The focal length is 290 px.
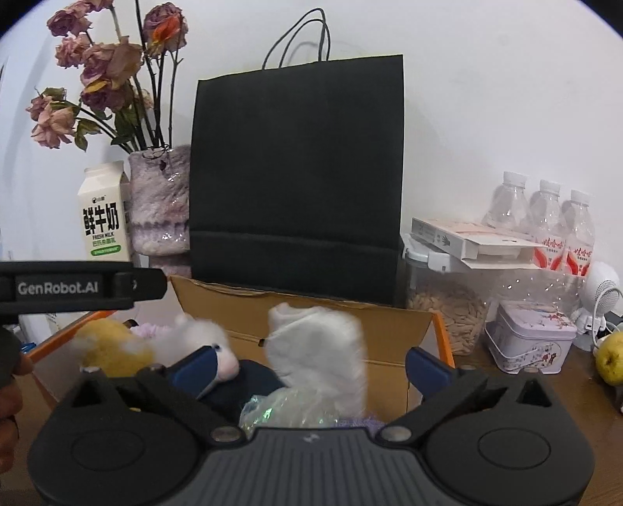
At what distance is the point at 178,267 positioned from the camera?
37.7cm

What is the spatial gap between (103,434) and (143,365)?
130 millimetres

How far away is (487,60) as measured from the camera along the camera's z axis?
260 millimetres

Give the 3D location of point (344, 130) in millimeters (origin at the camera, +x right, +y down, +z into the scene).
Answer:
(30, -146, 254)

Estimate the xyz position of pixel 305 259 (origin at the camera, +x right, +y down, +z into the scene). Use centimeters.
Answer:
(-0.8, -2.3, 31.2)

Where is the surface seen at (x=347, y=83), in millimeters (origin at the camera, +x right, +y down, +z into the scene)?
(34, -194, 236)

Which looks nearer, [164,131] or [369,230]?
[369,230]

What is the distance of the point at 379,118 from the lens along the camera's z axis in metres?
0.237

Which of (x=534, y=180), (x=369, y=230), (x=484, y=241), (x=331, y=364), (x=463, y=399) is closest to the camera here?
(x=463, y=399)

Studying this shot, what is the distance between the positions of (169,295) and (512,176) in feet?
1.546

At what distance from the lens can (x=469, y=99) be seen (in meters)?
0.294

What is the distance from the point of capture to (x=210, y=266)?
34.8cm

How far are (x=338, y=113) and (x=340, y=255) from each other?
0.147 meters

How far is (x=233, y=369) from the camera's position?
0.206 metres

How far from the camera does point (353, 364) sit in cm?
13.0

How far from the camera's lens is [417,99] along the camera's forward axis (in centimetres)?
31.6

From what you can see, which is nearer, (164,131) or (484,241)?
(484,241)

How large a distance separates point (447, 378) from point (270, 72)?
0.329 metres

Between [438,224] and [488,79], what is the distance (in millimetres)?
241

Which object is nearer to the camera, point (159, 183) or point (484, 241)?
point (484, 241)

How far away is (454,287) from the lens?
288mm

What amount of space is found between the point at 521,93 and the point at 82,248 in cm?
97.6

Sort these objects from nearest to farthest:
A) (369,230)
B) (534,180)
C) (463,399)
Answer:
(463,399)
(369,230)
(534,180)
